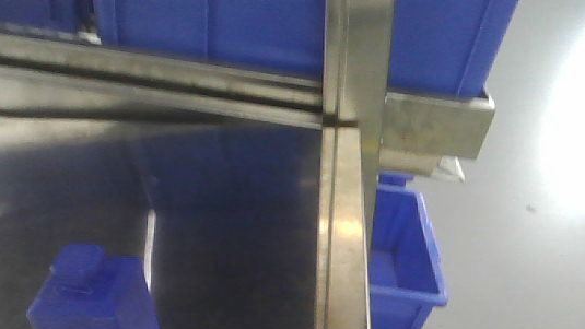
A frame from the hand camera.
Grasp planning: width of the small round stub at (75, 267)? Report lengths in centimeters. 2 centimeters
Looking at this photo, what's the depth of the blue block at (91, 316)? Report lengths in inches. 10 inches
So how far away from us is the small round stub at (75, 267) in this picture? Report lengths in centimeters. 27 centimeters
